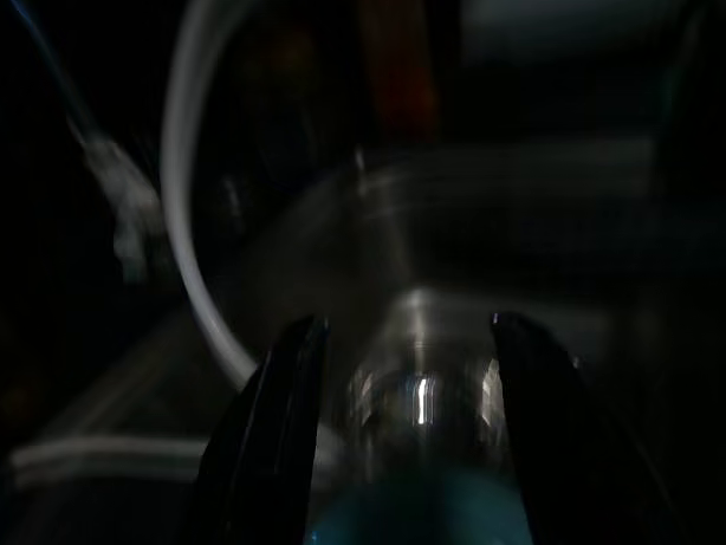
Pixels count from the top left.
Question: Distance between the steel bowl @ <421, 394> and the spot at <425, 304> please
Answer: approx. 13.3 centimetres

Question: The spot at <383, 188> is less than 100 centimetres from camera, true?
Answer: yes

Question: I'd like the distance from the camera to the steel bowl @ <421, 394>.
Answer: approx. 47.8 centimetres

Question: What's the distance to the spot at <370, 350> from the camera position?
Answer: approx. 56.8 centimetres

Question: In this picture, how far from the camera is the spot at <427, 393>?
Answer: approx. 47.9 centimetres

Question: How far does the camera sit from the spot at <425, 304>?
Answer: approx. 58.2 centimetres

